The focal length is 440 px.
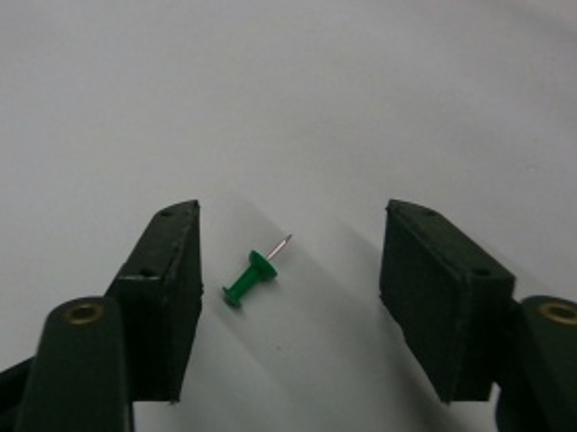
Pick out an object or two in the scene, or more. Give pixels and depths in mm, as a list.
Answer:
- green pushpin [251, 274]: 114 mm

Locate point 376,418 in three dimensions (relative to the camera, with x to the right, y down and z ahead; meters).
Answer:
(0.019, 0.045, 0.102)

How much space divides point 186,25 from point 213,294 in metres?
0.104

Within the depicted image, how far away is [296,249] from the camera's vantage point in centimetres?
11.9

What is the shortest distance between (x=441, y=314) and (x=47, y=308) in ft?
0.323

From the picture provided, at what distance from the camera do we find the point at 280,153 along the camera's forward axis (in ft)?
0.438

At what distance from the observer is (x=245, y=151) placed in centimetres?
13.4

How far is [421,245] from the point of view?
3.21 inches

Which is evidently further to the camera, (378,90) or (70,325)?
(378,90)

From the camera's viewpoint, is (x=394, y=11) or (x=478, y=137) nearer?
(x=478, y=137)

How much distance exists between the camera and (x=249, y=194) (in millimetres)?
128

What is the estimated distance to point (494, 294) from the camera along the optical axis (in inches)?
2.72

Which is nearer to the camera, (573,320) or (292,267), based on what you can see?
(573,320)

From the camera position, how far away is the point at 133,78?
150 millimetres

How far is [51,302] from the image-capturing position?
0.379 feet

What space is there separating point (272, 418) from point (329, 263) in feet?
0.131

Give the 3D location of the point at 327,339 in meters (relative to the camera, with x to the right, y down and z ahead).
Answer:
(0.009, 0.030, 0.109)

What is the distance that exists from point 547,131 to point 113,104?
135mm
